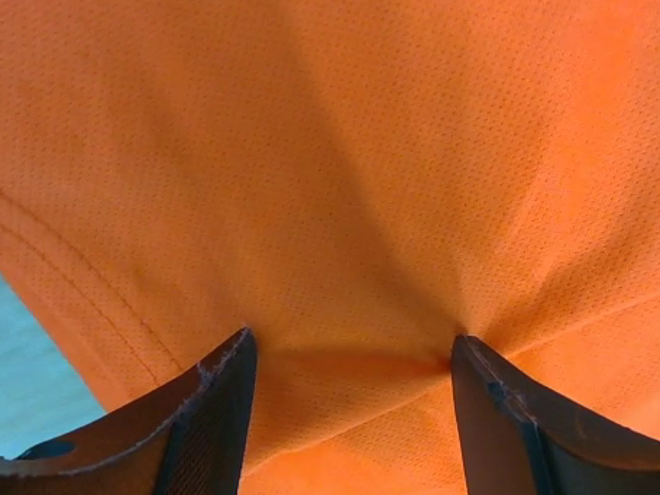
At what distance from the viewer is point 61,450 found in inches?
2.95

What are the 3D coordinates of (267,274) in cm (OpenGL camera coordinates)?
(-1.5, -0.7, -14.2)

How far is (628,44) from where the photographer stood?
0.389 feet

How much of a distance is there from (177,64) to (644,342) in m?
0.137

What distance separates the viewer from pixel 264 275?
142 millimetres

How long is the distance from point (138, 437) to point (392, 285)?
3.02 inches

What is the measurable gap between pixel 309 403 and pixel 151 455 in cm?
8.2

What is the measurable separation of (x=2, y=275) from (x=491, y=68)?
0.416 ft

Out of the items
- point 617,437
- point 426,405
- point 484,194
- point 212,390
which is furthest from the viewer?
point 426,405

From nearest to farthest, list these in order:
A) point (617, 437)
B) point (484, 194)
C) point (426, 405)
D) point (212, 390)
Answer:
1. point (617, 437)
2. point (212, 390)
3. point (484, 194)
4. point (426, 405)

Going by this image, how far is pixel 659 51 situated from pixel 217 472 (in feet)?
0.413

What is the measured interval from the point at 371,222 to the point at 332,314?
1.07 inches

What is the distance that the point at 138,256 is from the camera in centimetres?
14.4

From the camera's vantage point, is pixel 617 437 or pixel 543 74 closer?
pixel 617 437

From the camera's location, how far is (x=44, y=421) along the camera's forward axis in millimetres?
168

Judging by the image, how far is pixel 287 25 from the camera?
11.9 centimetres

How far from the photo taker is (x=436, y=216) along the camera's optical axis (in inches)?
5.23

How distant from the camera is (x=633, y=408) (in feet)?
0.505

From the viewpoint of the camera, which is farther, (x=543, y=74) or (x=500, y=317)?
(x=500, y=317)

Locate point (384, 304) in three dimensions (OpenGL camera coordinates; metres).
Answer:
(0.014, -0.015, -0.145)

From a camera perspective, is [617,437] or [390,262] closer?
[617,437]

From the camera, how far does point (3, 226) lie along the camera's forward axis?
0.140 m

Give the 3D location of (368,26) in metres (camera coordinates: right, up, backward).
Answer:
(0.008, 0.045, -0.119)
